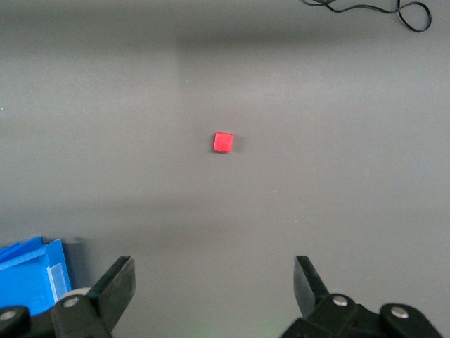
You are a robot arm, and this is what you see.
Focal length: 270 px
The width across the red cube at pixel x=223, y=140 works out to 3.8 cm.
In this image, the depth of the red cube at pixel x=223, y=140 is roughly 56.5 cm.
